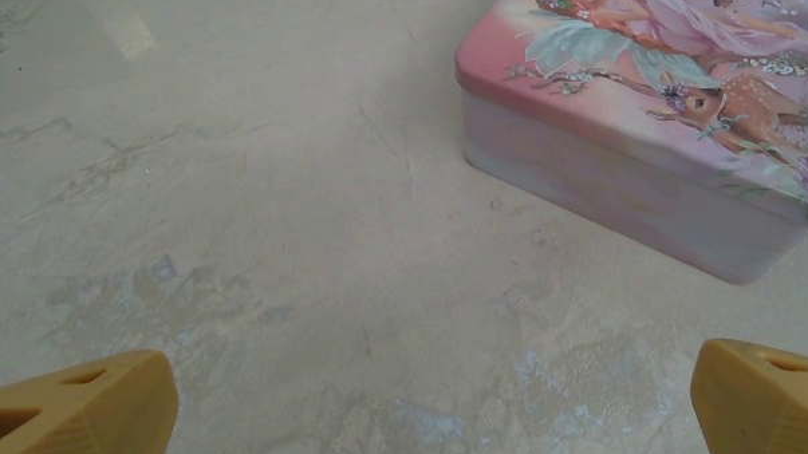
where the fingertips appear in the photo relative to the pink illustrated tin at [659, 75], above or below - below
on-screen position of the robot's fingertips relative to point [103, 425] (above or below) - above
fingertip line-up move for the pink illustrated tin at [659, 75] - 4.2 inches to the right / 0.3 inches up
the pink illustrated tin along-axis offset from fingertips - 6.5 inches
